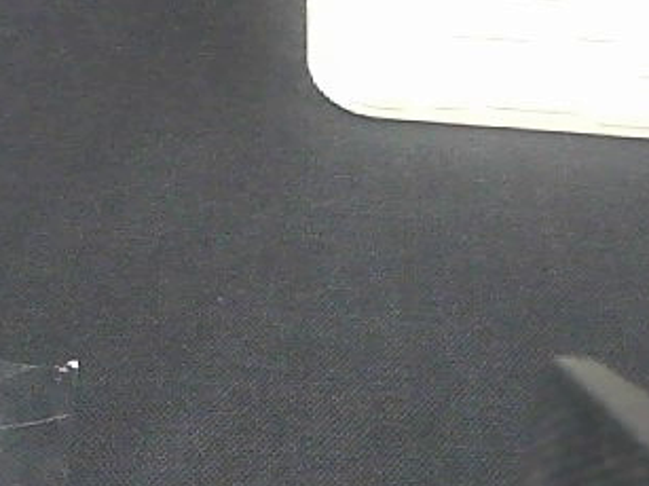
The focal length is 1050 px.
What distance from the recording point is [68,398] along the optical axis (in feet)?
1.228

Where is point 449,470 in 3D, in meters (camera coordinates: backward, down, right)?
(-0.381, 0.078, 0.042)

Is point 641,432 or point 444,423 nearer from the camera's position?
point 641,432

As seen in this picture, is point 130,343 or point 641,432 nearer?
point 641,432

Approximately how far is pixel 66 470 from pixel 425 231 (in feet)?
0.562

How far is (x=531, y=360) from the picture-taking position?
1.347 feet

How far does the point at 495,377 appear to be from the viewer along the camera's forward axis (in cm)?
40.4

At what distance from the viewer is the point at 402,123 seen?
47.0cm

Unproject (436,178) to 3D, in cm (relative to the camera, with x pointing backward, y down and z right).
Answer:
(-45.5, -2.8, 4.7)

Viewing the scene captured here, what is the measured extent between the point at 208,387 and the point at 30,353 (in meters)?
0.066

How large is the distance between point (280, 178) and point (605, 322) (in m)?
0.138

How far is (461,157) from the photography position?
463 millimetres

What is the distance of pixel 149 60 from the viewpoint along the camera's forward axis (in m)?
0.472

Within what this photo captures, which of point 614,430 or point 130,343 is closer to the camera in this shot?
point 614,430

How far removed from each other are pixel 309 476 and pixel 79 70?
0.687ft

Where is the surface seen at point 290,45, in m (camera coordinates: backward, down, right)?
(-0.489, -0.092, -0.015)

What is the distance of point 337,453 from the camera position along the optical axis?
0.378 m

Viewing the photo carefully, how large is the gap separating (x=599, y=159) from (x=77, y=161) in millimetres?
224

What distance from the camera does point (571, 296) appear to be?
0.429 metres

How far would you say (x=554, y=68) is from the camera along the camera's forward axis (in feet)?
1.446

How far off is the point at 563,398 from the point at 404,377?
11.26 inches
